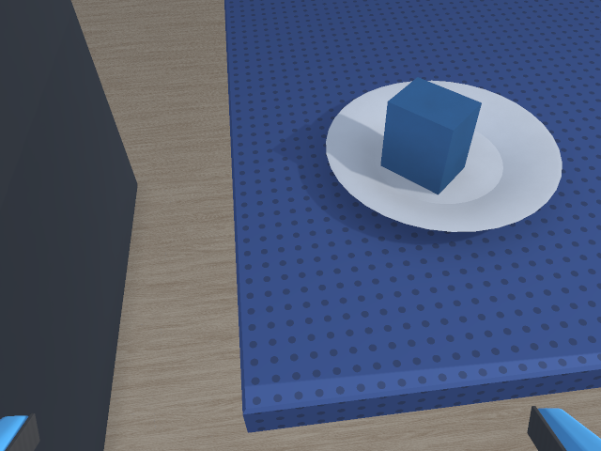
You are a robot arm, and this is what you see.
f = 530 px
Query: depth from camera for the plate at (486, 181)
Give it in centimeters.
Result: ~37.8 cm.
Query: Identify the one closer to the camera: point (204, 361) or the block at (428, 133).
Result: The block at (428, 133).
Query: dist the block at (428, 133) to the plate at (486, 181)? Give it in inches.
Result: ~2.6 in.
